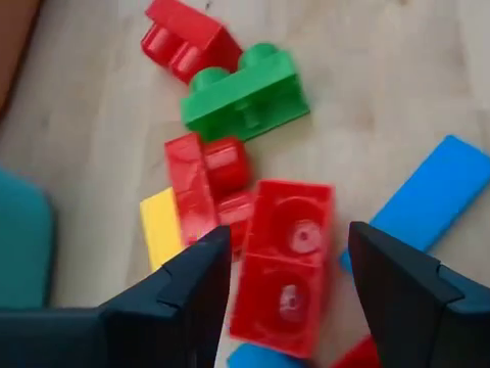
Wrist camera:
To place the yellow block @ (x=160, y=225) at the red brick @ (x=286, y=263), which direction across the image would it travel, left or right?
right
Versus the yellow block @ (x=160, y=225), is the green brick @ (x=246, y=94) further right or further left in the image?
right
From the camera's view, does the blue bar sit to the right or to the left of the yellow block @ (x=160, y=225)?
right
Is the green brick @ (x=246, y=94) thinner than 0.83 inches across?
no
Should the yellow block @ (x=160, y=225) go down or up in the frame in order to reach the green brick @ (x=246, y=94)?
up
